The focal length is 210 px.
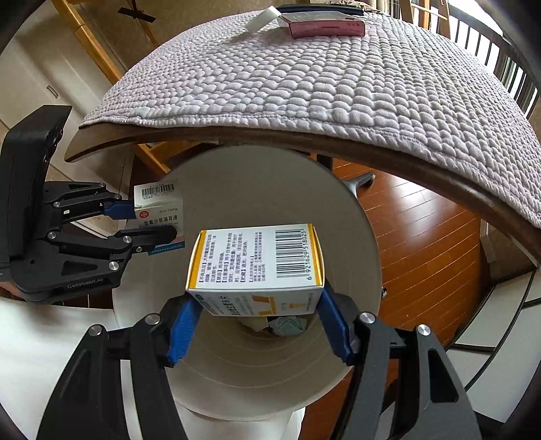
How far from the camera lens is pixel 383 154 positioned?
3.35 inches

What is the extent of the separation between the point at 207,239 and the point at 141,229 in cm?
7.5

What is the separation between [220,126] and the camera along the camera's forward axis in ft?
0.38

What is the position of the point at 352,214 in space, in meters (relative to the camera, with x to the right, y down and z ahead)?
(0.071, -0.011, 0.152)

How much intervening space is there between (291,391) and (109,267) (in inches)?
6.72

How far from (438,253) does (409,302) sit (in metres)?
0.29

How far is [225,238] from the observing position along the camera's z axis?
0.338 feet

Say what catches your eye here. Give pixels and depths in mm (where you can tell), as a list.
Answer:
- bin (270,189)
- white box (158,206): 138 mm
- pink box (326,26)
- white wrapper (260,22)

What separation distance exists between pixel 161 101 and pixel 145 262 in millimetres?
181

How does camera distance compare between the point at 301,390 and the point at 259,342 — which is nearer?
the point at 301,390

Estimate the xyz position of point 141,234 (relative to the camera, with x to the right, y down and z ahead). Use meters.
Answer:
(-0.091, 0.004, 0.141)

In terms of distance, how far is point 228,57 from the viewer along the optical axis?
0.16m

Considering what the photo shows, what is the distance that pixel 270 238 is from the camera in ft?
0.32

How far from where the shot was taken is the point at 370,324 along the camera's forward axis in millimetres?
68

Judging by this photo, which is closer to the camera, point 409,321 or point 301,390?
point 301,390

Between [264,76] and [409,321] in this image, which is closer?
[264,76]

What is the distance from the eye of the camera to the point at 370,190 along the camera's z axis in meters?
0.94

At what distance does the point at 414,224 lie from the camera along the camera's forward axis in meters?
0.82
